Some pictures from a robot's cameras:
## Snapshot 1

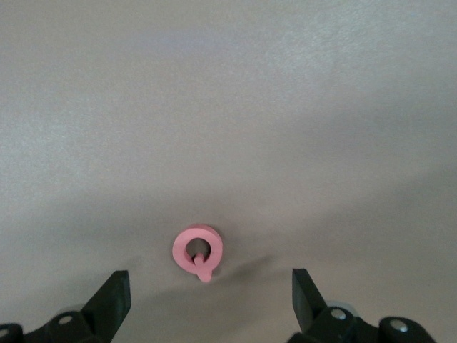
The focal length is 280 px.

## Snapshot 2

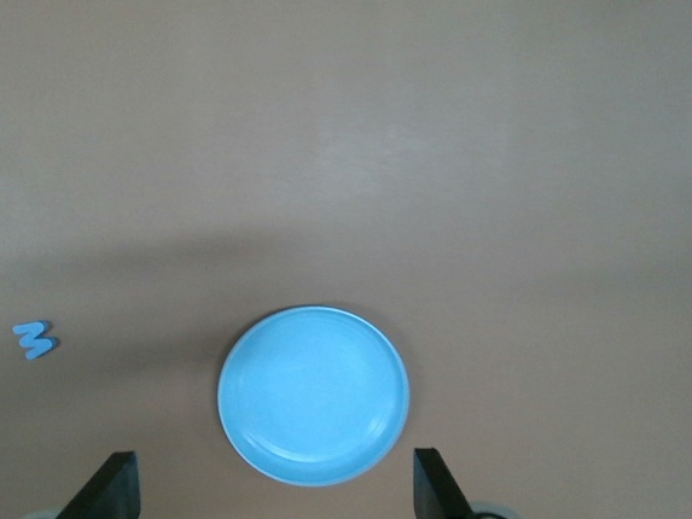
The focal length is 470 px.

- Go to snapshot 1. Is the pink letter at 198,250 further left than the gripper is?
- Yes.
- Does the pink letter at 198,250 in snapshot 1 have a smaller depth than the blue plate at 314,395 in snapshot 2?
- Yes.
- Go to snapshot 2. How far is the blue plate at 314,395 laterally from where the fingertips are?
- 2.1 cm to the right.
